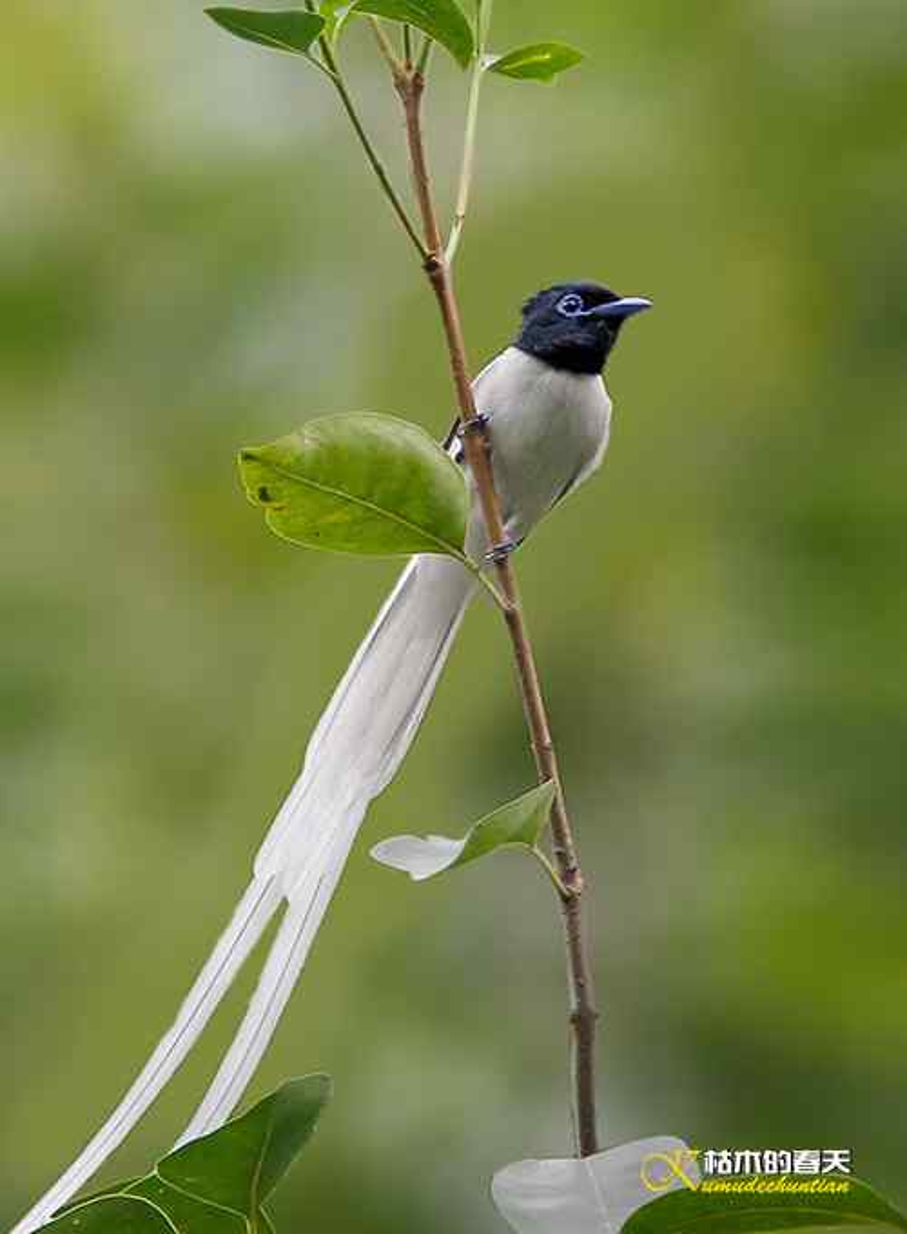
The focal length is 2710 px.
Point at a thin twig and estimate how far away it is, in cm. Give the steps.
Location: (521, 646)
Edge pixels: (412, 80), (594, 1147)
Span in pixels = √((594 − 412)² + (1147 − 80)²) = 1082 px
True span ≈ 32.9 cm
Depth = focal length × true span / span in pixels = 2710 × 32.9 / 1082 = 82.4 cm
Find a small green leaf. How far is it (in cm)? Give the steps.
Location: (360, 487)
Edge pixels: (240, 467), (468, 503)
Span in pixels = √((468 − 240)² + (503 − 467)²) = 231 px
True span ≈ 7.0 cm
Depth = focal length × true span / span in pixels = 2710 × 7.0 / 231 = 82.1 cm
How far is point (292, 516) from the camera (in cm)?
82.2
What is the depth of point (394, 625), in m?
1.160
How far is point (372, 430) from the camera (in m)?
0.815
